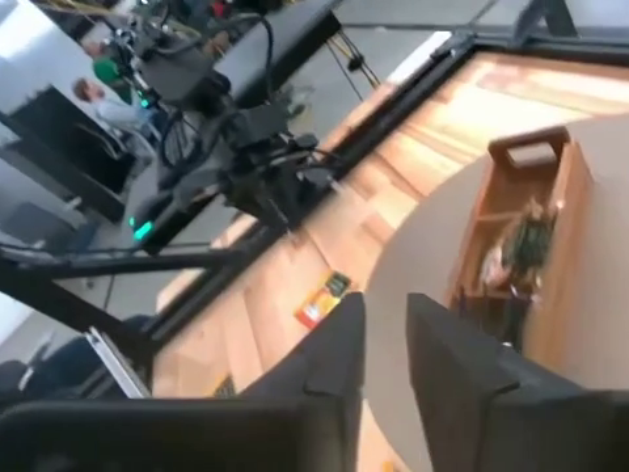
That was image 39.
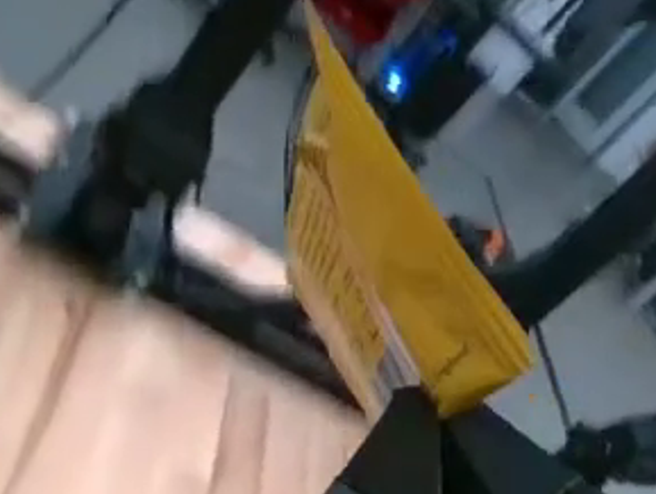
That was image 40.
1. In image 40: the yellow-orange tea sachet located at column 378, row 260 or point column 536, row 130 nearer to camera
the yellow-orange tea sachet located at column 378, row 260
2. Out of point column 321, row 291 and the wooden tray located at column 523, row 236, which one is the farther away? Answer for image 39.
point column 321, row 291
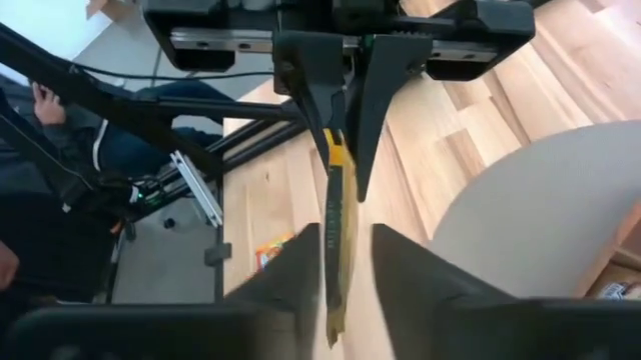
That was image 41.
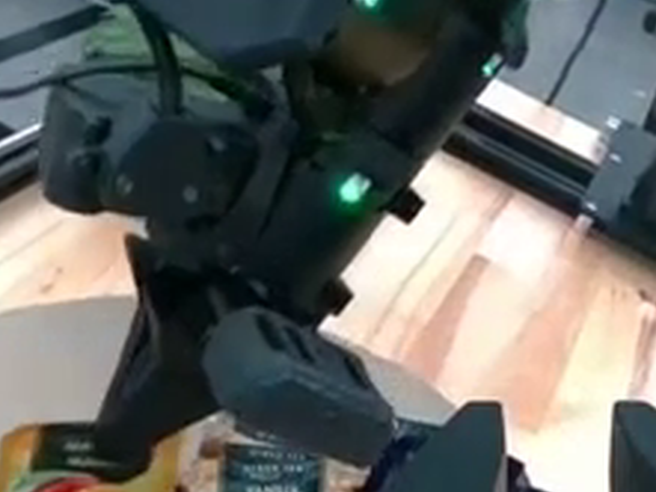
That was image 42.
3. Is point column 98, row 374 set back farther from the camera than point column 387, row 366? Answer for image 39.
yes
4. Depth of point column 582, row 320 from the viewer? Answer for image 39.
11.7 in
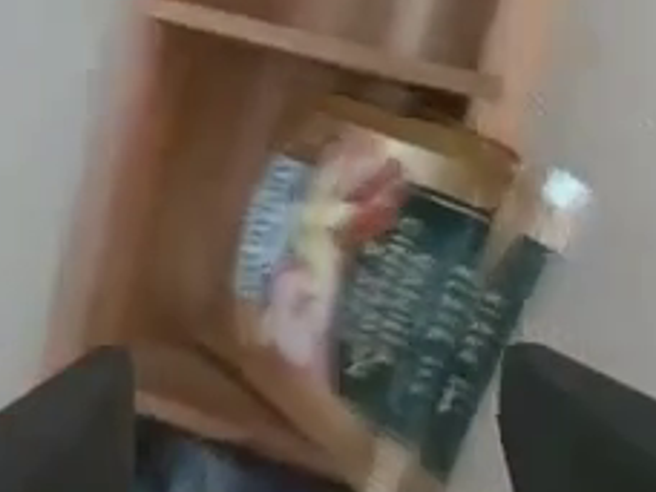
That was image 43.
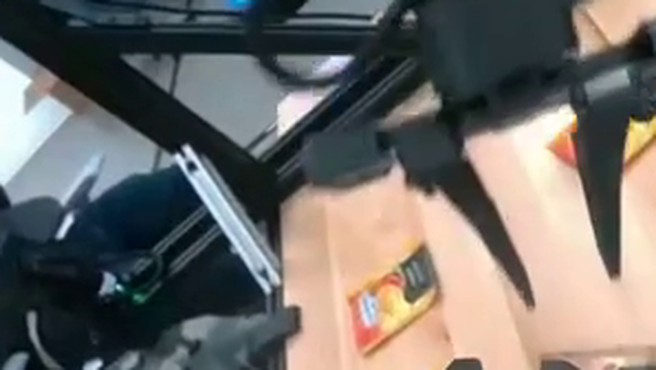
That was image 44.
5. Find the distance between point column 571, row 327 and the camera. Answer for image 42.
25.7 in
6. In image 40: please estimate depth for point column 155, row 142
23.0 in
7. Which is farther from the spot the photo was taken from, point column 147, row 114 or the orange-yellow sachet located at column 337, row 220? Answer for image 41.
point column 147, row 114
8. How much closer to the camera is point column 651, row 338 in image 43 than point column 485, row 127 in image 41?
7.3 in
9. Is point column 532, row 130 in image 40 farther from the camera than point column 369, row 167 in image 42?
yes
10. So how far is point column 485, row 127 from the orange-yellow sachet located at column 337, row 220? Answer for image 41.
14.9 in
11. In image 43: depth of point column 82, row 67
9.0 in
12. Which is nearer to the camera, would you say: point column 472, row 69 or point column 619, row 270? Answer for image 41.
point column 472, row 69
